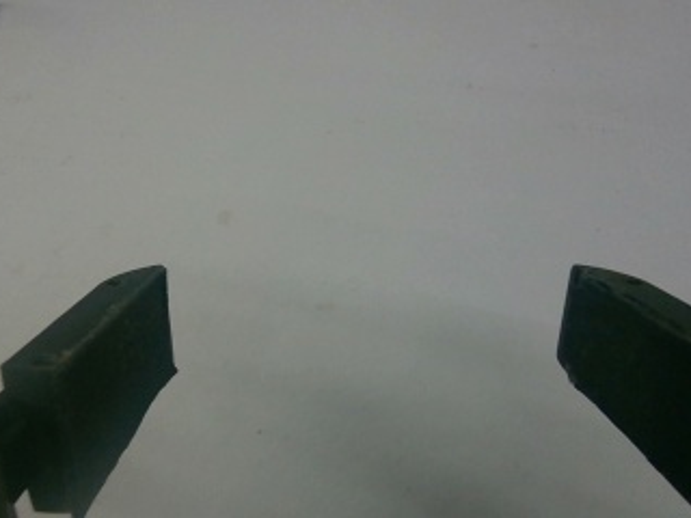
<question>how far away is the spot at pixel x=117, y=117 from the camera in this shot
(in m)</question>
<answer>It's roughly 0.233 m from the lens.</answer>
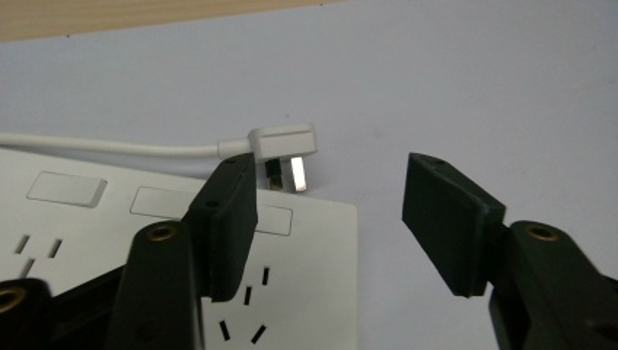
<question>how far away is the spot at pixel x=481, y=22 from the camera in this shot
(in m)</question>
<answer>It's roughly 0.308 m from the lens.</answer>
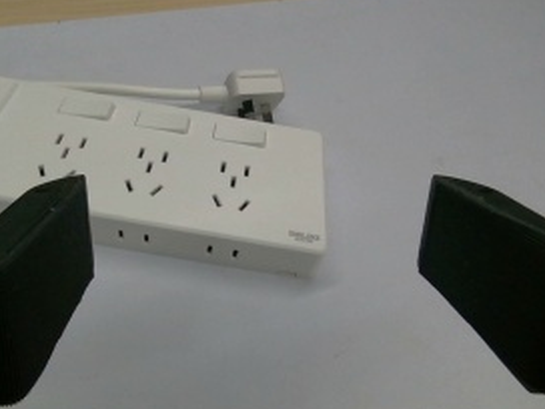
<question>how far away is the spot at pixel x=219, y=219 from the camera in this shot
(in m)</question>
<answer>It's roughly 0.210 m from the lens.</answer>
